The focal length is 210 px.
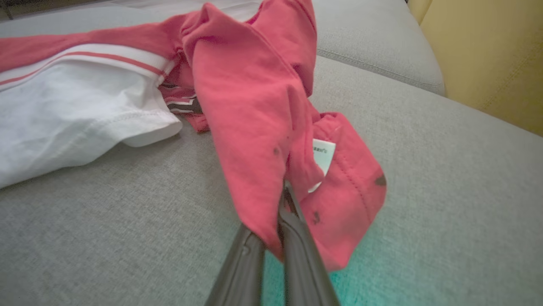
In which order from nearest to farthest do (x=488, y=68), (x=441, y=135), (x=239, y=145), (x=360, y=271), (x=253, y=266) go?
1. (x=253, y=266)
2. (x=239, y=145)
3. (x=360, y=271)
4. (x=441, y=135)
5. (x=488, y=68)

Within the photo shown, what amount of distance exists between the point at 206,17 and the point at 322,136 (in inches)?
3.54

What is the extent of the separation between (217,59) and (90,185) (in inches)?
4.11

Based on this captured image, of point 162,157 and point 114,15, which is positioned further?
point 114,15

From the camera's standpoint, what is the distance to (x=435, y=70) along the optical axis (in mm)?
487

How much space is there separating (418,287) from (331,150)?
0.082 meters

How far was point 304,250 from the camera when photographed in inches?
2.58

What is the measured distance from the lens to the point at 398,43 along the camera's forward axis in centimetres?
52.0

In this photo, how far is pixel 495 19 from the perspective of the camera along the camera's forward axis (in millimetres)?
408

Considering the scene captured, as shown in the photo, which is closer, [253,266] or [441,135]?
[253,266]

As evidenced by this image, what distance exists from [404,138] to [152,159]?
0.653 ft

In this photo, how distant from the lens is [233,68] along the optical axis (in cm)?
10.6

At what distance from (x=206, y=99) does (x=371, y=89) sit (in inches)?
8.49

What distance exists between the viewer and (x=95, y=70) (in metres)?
0.135

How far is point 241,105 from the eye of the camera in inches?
3.61

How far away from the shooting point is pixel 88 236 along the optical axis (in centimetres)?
10.4

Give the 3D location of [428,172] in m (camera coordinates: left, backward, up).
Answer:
(-0.118, -0.156, -0.002)

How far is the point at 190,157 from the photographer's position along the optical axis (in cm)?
13.9

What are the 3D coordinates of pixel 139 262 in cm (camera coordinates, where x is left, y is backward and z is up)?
(6.4, -9.9, -4.5)

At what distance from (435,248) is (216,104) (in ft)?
0.464

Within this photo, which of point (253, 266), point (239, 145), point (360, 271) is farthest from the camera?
point (360, 271)

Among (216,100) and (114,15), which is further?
(114,15)

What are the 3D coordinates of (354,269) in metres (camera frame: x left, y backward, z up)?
(-0.042, -0.106, -0.050)
